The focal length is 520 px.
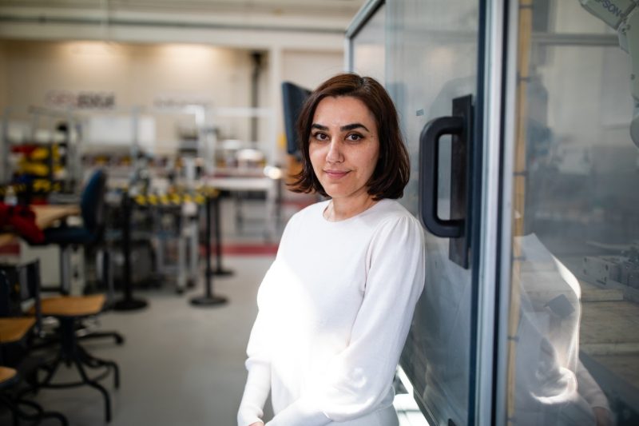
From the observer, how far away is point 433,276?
125cm

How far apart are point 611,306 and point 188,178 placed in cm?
470

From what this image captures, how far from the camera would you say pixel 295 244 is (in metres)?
1.23

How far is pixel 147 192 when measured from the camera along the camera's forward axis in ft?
15.4

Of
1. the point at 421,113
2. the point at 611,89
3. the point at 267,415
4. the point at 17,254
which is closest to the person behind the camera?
the point at 611,89

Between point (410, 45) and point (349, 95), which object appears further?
point (410, 45)

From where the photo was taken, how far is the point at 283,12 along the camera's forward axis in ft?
33.5

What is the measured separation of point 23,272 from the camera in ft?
7.34

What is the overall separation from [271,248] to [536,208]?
250 inches

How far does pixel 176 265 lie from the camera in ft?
17.1

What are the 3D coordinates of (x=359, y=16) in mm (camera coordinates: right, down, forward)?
(136, -674, 1798)

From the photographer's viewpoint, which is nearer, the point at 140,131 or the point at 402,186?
the point at 402,186

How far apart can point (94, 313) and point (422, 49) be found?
215 centimetres

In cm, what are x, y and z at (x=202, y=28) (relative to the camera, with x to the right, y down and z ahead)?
(-226, -356, 1011)

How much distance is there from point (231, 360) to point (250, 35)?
8329 millimetres

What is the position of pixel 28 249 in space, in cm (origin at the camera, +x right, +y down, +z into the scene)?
(-245, 31, 441)

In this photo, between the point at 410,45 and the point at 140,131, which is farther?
the point at 140,131

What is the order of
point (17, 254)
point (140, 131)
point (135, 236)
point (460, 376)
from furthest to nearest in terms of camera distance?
point (140, 131) → point (17, 254) → point (135, 236) → point (460, 376)

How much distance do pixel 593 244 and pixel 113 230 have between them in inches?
212

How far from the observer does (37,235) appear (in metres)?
3.23

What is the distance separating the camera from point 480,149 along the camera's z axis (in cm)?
92

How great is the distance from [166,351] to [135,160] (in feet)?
8.45

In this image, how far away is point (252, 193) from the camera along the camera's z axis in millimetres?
12531
